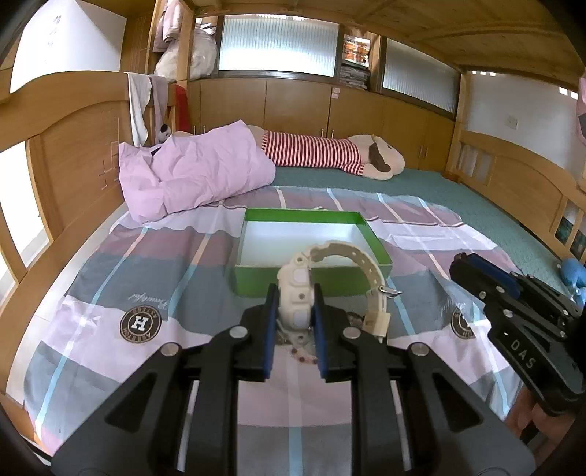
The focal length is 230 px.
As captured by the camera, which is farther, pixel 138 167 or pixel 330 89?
pixel 330 89

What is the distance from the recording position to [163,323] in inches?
11.81

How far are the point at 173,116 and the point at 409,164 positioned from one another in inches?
60.78

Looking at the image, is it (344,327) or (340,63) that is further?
(340,63)

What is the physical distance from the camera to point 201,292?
14.50 inches

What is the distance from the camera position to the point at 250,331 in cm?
7.5

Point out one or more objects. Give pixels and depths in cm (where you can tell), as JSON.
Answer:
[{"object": "open green box", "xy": [304, 212], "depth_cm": 52.6}, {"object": "striped plush toy", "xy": [330, 152], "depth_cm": 109.0}, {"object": "bead string", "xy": [304, 358]}, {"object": "pink pillow", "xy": [194, 172], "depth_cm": 62.1}, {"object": "white wristwatch", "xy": [366, 266], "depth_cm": 13.7}]

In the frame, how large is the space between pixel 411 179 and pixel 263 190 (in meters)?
0.90

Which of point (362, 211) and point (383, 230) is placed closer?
point (383, 230)

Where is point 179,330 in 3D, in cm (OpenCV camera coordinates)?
(-17.1, 14.7, 28.6)

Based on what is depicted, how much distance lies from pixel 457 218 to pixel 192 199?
0.97 meters

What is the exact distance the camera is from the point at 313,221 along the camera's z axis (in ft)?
1.77

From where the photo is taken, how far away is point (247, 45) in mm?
969

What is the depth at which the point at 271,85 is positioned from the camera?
1.07 m

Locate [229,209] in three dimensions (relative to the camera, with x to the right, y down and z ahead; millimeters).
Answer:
(-188, -70, 649)

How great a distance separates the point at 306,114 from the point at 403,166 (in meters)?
0.64

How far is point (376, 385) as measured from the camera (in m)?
0.05

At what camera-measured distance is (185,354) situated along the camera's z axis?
6.2 centimetres
